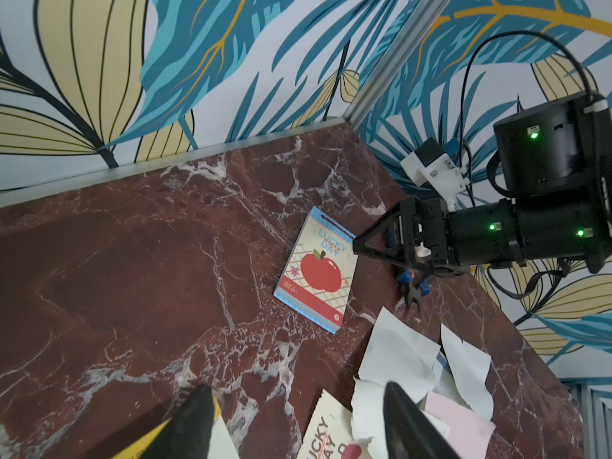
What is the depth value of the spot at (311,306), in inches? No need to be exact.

Depth: 13 inches.

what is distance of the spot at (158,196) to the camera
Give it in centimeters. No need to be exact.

About 32 centimeters.

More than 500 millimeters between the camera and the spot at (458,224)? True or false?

False.

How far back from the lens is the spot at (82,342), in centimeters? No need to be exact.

Roughly 22 centimeters.

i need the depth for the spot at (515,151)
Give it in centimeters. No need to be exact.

Roughly 24 centimeters from the viewpoint.

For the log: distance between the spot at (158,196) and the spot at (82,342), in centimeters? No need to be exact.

approx 16 centimeters

